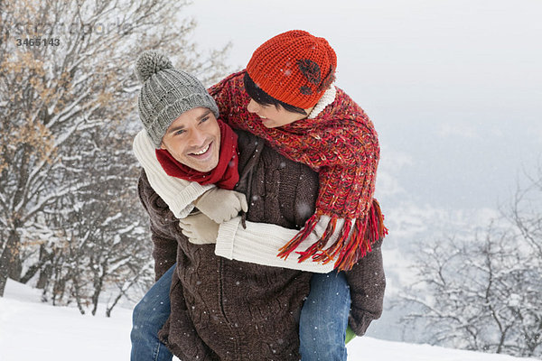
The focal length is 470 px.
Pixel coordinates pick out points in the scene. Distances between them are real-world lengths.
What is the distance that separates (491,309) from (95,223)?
13106 mm

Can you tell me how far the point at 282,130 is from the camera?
1712 mm

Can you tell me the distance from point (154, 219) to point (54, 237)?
10379mm

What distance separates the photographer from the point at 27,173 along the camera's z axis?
11023 millimetres

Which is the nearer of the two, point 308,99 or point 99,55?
point 308,99

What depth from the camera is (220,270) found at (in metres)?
1.86

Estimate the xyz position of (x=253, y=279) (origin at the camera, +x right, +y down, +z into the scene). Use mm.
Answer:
(-70, 392, 1857)

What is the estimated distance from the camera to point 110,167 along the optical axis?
39.6 ft

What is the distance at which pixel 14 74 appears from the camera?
10.1m

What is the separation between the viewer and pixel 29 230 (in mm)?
11039

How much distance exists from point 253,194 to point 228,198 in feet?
0.37

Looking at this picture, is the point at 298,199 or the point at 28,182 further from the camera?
the point at 28,182

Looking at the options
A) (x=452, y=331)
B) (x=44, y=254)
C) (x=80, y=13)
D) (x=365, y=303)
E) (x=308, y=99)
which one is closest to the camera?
(x=308, y=99)

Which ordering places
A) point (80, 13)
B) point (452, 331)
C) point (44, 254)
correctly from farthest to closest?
point (452, 331), point (44, 254), point (80, 13)

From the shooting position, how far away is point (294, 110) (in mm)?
1633

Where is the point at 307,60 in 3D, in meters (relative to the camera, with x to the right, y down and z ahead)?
(0.12, -0.40, 1.58)

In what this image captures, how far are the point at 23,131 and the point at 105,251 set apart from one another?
12.4 ft

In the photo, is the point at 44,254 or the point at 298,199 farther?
the point at 44,254

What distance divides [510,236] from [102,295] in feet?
51.9

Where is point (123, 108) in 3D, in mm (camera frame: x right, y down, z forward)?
(-3467, -1686, 11016)

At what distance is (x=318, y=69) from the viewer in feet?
5.21

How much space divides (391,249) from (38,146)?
1319 inches

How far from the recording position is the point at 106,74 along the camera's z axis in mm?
10430
